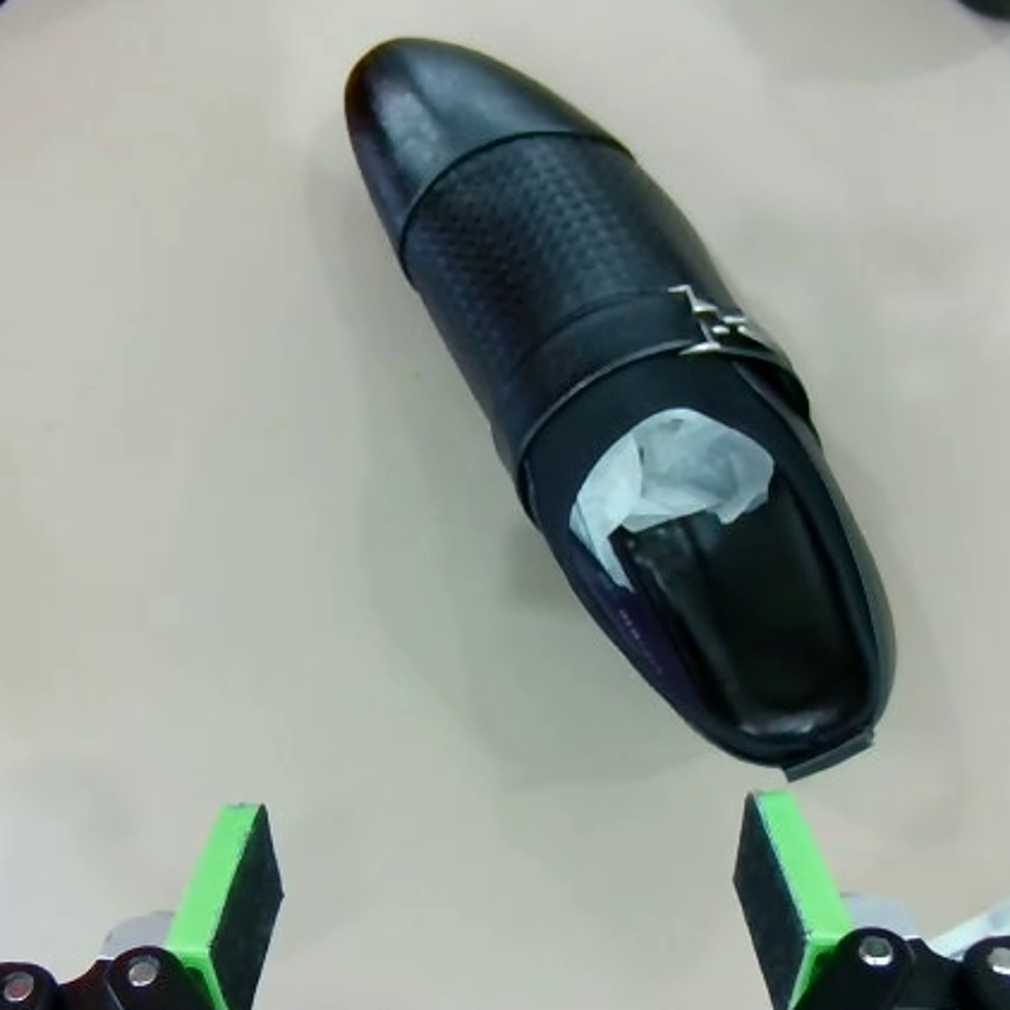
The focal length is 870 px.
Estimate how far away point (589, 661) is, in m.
0.317
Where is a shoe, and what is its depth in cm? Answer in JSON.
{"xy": [621, 443], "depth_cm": 21.0}
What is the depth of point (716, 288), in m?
0.232
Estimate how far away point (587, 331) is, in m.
0.216
